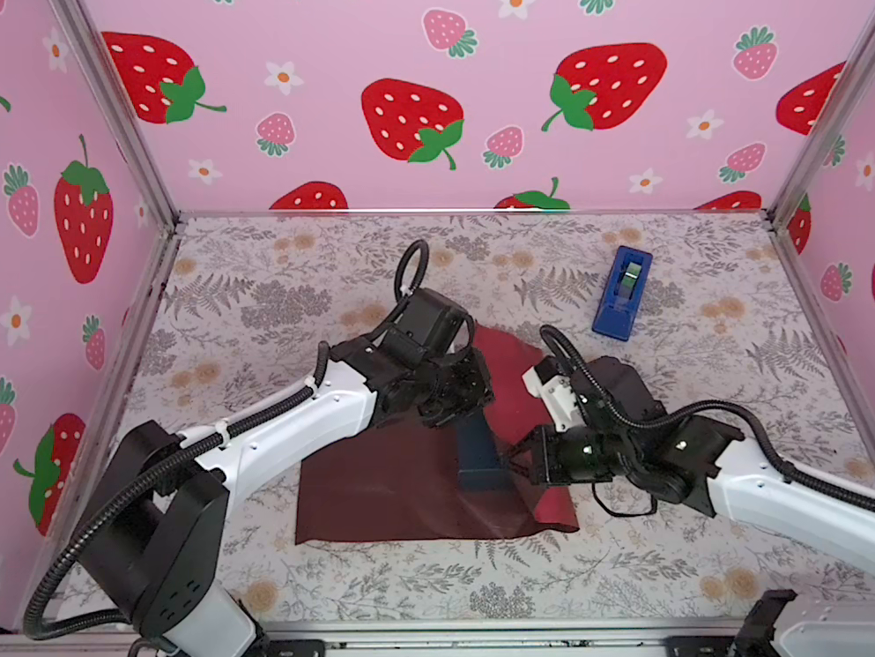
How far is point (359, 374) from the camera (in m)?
0.606
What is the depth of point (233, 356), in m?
1.045
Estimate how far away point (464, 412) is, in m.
0.777
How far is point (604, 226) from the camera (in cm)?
123.1
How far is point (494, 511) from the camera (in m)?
0.881
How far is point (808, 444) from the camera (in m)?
0.942
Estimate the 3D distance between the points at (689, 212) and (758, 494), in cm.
80.5
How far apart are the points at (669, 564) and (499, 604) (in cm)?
23.0
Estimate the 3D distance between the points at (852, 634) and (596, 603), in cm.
31.6
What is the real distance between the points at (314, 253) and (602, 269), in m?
0.525
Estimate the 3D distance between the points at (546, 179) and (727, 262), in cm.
36.1
